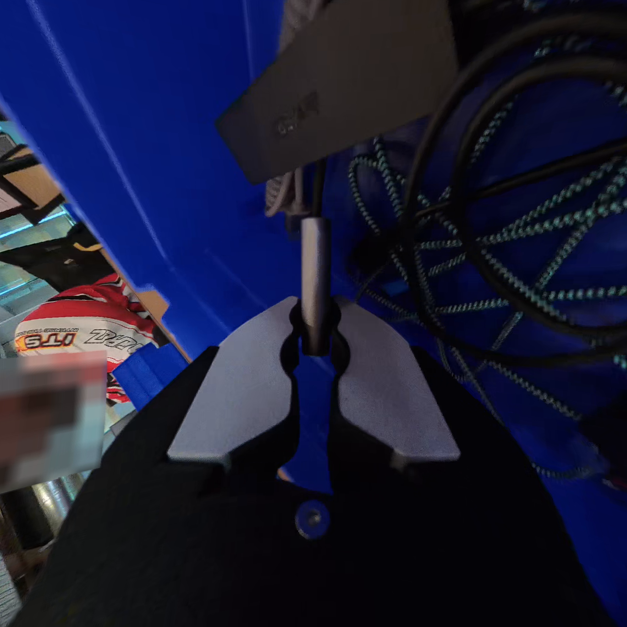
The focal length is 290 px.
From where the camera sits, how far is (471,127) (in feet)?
0.236

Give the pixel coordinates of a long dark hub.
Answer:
(346,82)

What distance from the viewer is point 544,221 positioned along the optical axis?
0.087m

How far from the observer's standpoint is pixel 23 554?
2.850m

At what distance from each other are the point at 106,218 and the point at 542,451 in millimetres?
246

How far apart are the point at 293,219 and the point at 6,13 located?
11.8cm

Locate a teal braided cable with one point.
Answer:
(533, 230)

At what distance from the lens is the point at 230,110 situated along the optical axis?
121mm

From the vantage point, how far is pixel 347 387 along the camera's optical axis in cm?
7.9

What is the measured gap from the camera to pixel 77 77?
0.363 ft

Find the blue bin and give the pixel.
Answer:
(154, 127)

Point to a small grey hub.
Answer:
[313, 267]

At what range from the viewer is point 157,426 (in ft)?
0.225

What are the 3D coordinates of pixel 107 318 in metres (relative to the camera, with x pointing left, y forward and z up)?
(0.517, 0.726, -0.013)

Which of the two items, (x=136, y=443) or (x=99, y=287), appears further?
(x=99, y=287)

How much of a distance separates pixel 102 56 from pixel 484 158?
14.3 centimetres

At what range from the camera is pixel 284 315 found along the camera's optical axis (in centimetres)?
11.0

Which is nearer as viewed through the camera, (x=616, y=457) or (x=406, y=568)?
(x=406, y=568)

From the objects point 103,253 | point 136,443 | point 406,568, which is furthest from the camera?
point 103,253

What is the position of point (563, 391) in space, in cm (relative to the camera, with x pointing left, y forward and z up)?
(-10.1, 11.4, -3.2)

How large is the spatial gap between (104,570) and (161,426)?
2.9cm
